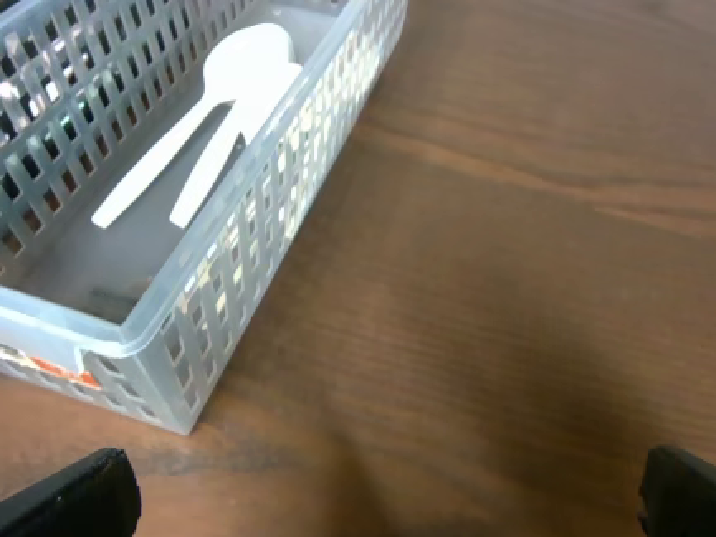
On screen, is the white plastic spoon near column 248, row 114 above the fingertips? Yes.
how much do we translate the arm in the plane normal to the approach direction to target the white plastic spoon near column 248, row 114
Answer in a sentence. That's 7.5 cm left and 3.9 cm up.
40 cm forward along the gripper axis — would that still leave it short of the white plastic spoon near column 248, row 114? No.
